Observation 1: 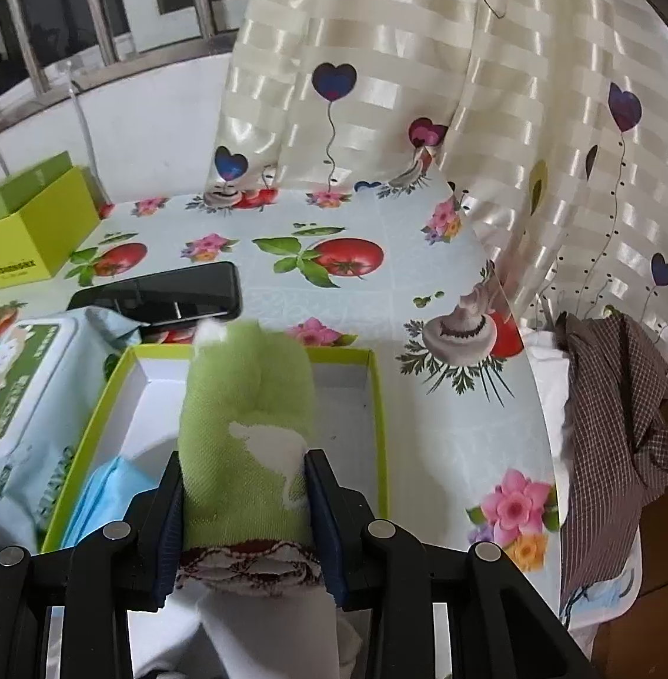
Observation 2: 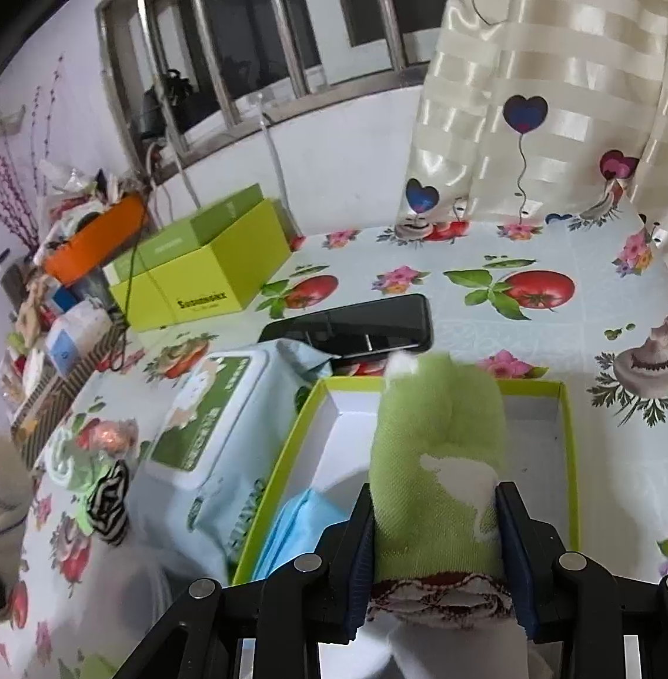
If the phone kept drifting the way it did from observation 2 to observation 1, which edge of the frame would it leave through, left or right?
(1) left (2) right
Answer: (1) left
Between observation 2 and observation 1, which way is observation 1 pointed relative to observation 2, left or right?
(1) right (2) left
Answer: (1) right
